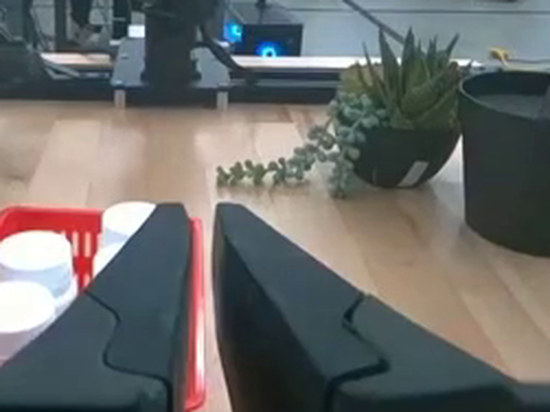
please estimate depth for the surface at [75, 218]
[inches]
15.3 inches
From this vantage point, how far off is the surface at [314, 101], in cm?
76.2 centimeters
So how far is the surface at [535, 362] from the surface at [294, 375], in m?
0.376 meters
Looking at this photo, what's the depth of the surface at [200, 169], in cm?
58.9 centimeters
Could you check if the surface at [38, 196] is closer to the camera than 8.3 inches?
no
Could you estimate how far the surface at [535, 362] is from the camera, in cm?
41.7 centimeters
